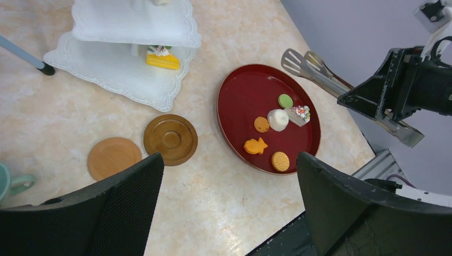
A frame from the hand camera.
Camera distance of the teal cup?
A) 31.8 centimetres
B) 52.4 centimetres
C) 86.4 centimetres
D) 142.5 centimetres
A
How far does the teal cup sit to either side of the jaws?
A) 29.8 centimetres to the right
B) 29.8 centimetres to the left
B
